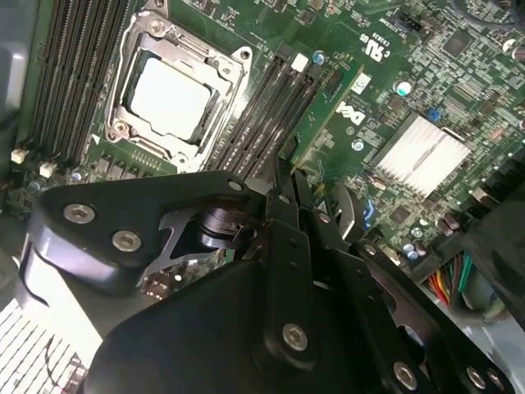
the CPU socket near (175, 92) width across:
0.075 metres.
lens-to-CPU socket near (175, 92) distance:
0.202 metres.
